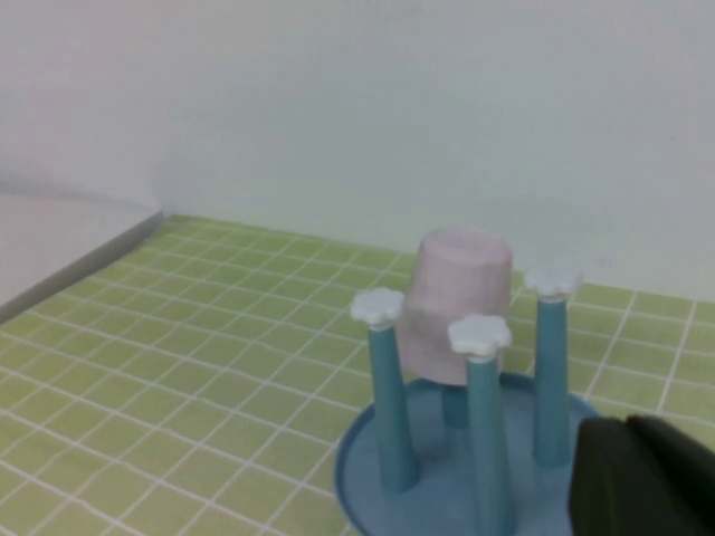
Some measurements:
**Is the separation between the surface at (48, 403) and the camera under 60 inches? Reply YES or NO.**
YES

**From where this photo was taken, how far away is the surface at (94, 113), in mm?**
937 millimetres

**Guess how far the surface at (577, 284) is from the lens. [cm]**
37.8 centimetres

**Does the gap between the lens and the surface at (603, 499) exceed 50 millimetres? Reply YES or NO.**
YES

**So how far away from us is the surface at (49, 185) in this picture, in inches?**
42.9 inches

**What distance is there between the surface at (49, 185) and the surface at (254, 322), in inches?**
23.9 inches

